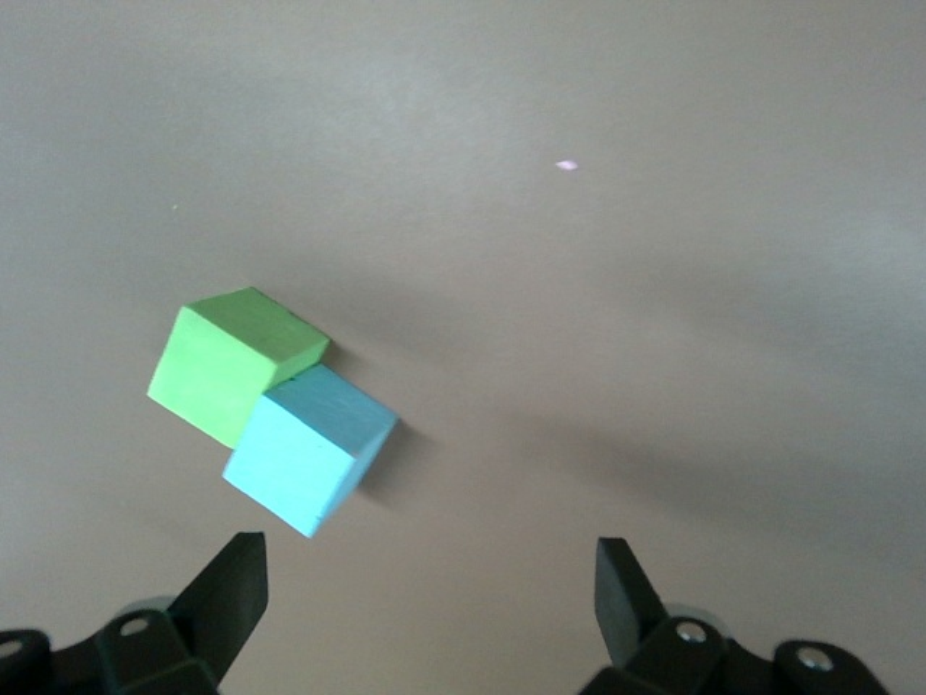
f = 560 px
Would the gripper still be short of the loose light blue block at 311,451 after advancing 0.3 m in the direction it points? No
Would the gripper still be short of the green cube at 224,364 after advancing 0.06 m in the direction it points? Yes
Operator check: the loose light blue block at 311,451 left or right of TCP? I'm going with left.
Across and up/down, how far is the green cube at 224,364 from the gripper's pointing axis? The gripper should go 4.5 in to the left and 1.8 in up.
